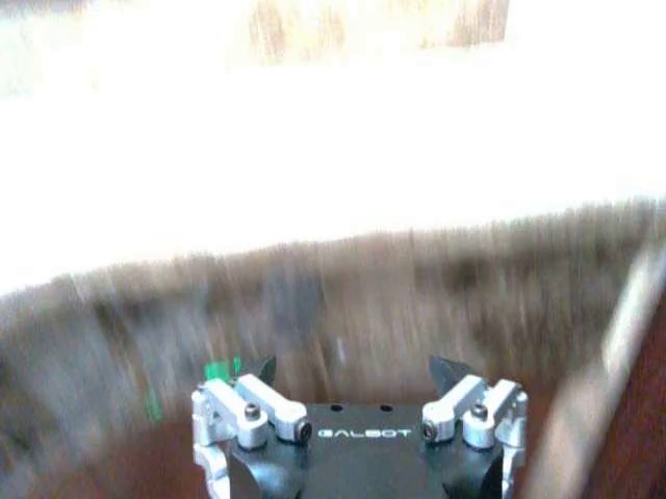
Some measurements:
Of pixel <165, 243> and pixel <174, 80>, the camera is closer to pixel <165, 243>.
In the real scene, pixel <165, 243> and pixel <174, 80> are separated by 38.7 centimeters, point to point.
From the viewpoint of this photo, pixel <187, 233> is 29.4 centimeters away.
